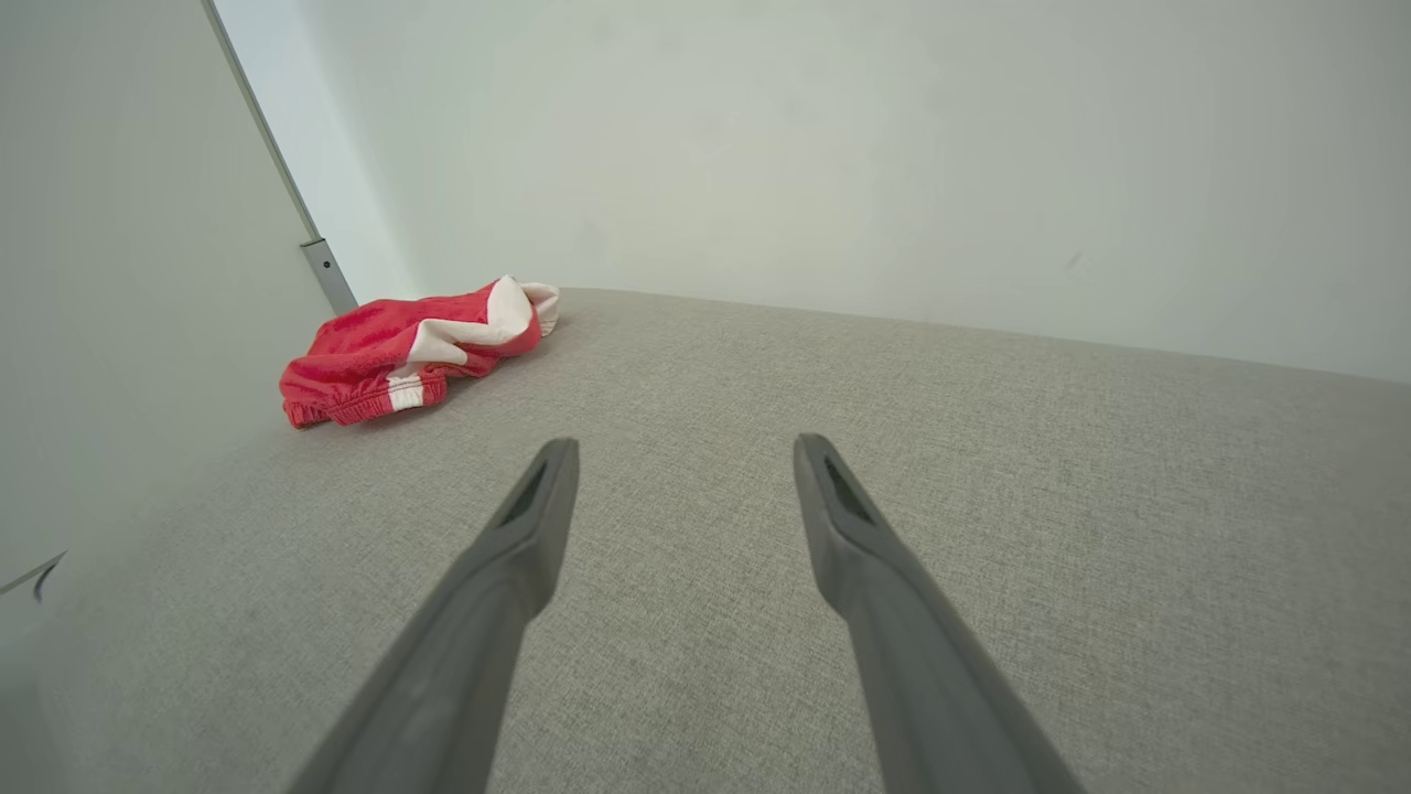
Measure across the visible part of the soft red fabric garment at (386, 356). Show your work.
Physical span ≈ 19.7 cm
Opposite edges: (280, 382), (556, 316)
Apparent span = √((556 − 280)² + (382 − 316)²) = 284 px
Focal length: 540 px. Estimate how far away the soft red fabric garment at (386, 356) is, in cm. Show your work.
Distance from the camera = focal length × physical span ÷ apparent span = 540 × 19.7 ÷ 284 = 37.5 cm
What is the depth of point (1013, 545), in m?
0.19
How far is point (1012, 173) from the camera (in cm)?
45.9
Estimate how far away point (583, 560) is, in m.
0.23
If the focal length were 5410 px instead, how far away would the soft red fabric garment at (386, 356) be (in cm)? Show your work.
Distance from the camera = focal length × physical span ÷ apparent span = 5410 × 19.7 ÷ 284 = 375.3 cm
